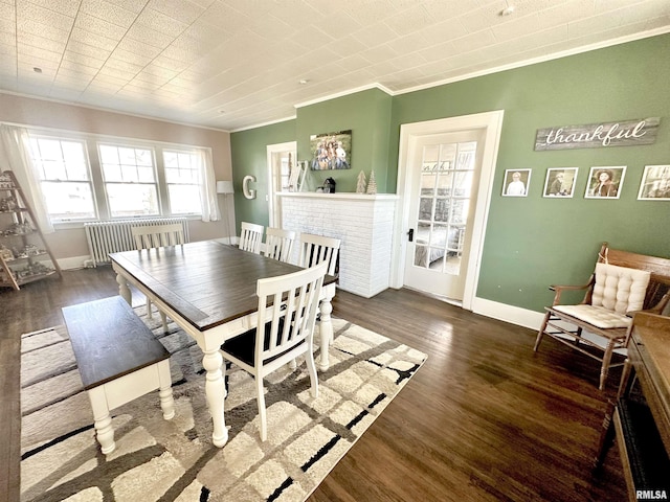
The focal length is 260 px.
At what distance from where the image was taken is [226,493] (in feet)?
3.84

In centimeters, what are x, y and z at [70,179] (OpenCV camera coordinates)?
(-423, -115, 418)

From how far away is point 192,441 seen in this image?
141 cm

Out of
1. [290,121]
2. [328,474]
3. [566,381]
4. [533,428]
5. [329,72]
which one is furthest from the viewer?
[290,121]

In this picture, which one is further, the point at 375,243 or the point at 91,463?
the point at 375,243

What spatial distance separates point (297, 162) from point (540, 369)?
12.2 ft

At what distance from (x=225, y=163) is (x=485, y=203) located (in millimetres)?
5268

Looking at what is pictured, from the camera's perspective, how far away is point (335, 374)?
194 centimetres

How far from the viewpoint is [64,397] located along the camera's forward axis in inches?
66.8

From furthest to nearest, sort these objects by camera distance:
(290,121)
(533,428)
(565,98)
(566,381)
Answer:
1. (290,121)
2. (565,98)
3. (566,381)
4. (533,428)

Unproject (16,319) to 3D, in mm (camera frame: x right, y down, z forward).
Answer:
(-3247, 699, 2660)

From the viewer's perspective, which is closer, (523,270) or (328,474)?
(328,474)

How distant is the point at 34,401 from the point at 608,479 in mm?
3269

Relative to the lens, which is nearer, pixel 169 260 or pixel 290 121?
pixel 169 260

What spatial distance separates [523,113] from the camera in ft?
8.16

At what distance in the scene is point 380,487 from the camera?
1222 mm

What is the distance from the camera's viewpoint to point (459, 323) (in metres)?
2.76

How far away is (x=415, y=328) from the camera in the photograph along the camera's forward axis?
264 centimetres

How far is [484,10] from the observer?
1.76 m

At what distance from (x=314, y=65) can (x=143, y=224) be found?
13.6ft

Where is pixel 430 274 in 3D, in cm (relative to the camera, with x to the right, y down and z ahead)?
(126, 31, 344)

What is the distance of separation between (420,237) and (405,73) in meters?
1.88

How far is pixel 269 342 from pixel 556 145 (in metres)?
2.93
